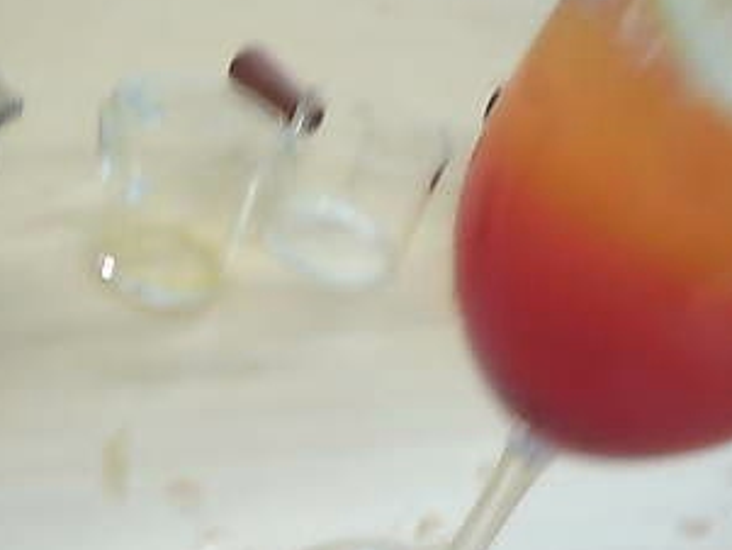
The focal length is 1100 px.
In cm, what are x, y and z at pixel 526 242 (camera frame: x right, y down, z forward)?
(2.7, -0.5, 19.0)

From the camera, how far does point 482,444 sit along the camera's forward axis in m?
0.37

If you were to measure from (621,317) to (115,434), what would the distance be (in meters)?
0.18

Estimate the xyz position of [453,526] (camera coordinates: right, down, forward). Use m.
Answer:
(0.026, 0.076, 0.337)

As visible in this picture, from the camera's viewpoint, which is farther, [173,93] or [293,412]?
[173,93]

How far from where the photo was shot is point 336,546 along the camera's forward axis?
31.4 centimetres

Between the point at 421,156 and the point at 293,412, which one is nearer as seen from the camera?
the point at 293,412

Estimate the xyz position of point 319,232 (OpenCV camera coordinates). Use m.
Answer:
(-0.019, -0.017, 0.447)

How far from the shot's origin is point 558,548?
34.6cm

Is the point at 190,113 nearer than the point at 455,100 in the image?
Yes

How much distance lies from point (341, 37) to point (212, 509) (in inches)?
14.31

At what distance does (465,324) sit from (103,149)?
26.5 centimetres

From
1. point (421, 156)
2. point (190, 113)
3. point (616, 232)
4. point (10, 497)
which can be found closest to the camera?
point (616, 232)

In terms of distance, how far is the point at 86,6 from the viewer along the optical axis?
541 millimetres

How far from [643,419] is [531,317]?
26mm

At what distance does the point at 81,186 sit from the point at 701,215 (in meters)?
0.29

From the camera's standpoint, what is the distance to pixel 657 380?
18.7 cm

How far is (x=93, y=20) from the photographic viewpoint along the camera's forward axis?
1.742ft

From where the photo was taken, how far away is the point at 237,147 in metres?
0.48

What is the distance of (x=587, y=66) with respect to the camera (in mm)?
177

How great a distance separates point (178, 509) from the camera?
304 millimetres

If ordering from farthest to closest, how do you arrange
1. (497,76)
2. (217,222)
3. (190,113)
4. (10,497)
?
(497,76) > (190,113) > (217,222) > (10,497)

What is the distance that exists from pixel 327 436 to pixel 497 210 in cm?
16.9
